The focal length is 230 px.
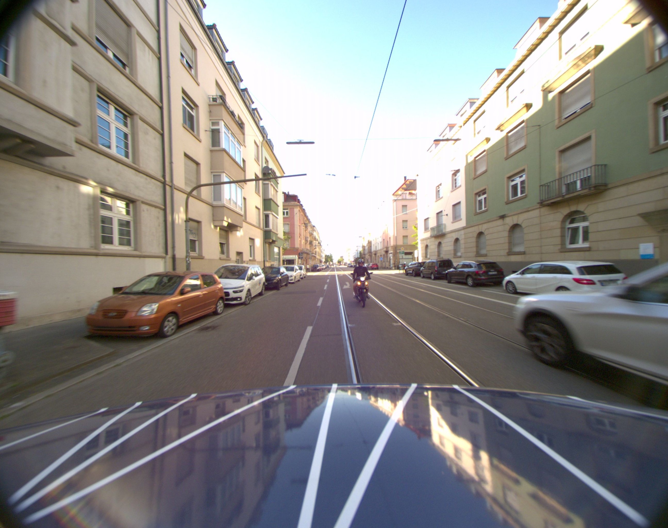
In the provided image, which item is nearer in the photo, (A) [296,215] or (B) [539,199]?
(B) [539,199]

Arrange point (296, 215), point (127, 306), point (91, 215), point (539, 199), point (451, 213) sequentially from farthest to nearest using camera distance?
1. point (296, 215)
2. point (451, 213)
3. point (539, 199)
4. point (91, 215)
5. point (127, 306)

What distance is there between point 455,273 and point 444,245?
1127 centimetres

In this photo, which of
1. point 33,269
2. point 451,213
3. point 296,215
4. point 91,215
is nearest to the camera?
point 33,269

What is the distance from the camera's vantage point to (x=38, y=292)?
235 inches

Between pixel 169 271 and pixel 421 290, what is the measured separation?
1316 centimetres

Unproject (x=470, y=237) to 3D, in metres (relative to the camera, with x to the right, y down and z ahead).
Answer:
(12.37, -2.65, 21.39)

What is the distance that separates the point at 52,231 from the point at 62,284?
143 cm

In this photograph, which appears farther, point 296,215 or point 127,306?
point 296,215

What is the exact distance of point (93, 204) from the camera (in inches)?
287

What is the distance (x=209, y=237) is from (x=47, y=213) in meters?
7.92

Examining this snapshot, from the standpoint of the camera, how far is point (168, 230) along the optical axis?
10631 millimetres

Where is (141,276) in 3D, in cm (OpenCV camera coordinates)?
(-755, 39, 914)

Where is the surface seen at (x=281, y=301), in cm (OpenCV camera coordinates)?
(-259, 167, 1125)

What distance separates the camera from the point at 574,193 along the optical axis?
13.4 meters

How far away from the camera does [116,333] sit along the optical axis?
15.7 feet

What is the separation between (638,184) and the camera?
9.49 meters

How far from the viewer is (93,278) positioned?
289 inches

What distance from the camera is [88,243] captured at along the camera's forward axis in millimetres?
7193

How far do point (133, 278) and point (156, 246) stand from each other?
5.73ft

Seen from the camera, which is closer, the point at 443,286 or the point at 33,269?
the point at 33,269

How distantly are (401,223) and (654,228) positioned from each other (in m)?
41.4

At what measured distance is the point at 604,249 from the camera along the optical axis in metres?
10.8
